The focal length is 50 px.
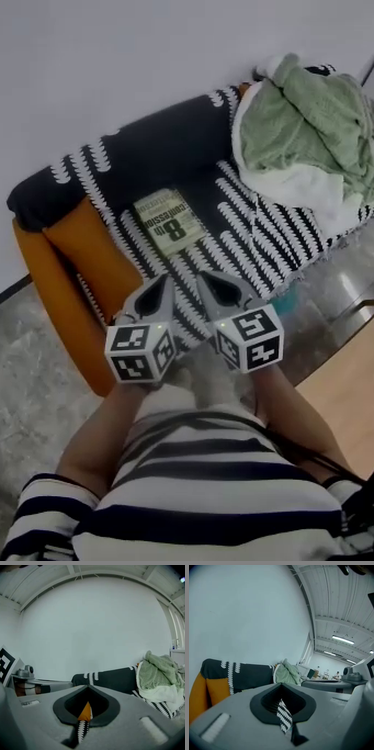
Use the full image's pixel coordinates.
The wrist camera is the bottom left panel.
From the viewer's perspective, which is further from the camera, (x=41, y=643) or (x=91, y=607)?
(x=41, y=643)

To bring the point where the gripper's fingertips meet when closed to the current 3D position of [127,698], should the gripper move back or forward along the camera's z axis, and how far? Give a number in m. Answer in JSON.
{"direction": "back", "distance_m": 0.051}

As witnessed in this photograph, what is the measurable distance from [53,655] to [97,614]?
786 mm

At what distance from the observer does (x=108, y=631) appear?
0.607 meters

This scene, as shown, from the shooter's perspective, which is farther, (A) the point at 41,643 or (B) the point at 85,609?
(A) the point at 41,643

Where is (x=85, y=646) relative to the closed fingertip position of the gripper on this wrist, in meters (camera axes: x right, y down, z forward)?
(-0.062, -0.188, 0.528)

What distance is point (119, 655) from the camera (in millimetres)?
637

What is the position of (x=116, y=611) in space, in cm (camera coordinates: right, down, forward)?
(31.7, -59.5, 57.0)

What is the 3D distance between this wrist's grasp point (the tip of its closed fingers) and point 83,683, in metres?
0.554

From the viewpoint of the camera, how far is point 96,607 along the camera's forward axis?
0.569m

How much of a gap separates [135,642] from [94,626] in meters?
0.559

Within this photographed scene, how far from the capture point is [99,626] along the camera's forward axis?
60.1cm

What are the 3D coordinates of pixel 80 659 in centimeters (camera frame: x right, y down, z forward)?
(-15.1, 2.9, 65.4)

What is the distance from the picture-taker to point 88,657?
647 millimetres

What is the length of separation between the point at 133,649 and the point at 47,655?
3.875 ft

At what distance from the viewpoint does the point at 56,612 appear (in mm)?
580

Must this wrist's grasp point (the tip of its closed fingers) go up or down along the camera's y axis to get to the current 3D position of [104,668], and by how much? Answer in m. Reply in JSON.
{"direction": "down", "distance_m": 0.083}

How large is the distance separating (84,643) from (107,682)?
0.515 metres

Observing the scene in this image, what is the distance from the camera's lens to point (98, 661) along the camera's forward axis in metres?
0.651

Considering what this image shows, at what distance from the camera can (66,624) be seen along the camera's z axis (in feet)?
1.979

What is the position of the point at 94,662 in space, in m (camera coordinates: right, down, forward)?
(0.020, 0.054, 0.652)

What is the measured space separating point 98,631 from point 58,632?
51.7cm

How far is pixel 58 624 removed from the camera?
604 mm

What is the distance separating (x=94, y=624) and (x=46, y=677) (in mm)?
1091
